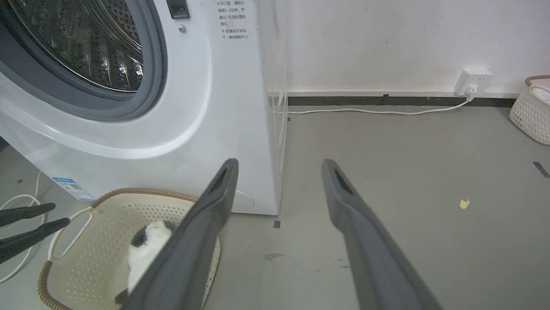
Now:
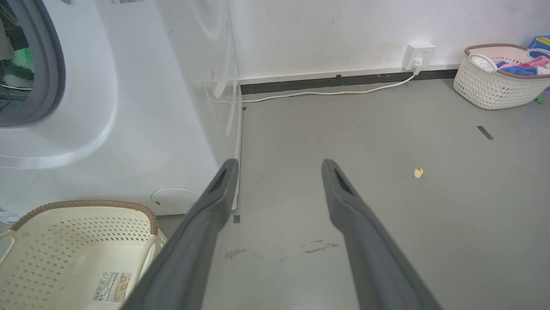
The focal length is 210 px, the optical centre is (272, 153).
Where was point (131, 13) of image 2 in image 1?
[237, 46]
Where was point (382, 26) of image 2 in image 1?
[437, 50]
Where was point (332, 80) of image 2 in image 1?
[378, 99]
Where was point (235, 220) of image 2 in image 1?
[275, 225]
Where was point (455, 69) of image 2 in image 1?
[513, 99]
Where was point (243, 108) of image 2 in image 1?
[288, 119]
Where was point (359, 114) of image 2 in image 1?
[404, 136]
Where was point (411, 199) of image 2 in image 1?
[455, 230]
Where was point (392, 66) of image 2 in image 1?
[443, 90]
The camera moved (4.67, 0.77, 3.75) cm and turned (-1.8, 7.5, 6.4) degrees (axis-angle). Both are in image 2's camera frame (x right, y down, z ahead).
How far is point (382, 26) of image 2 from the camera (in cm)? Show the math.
Same point in image 1: (437, 50)
Lens distortion: too large to triangulate
Estimated depth ≈ 70.2 cm
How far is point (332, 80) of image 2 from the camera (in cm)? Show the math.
Same point in image 1: (378, 99)
Lens distortion: small
Without the rotation = (378, 99) rotated by (1.8, -7.5, -6.4) degrees = (340, 85)
Parallax in x = 340 − 332 = 8 px, too small to triangulate
Estimated depth ≈ 82.9 cm
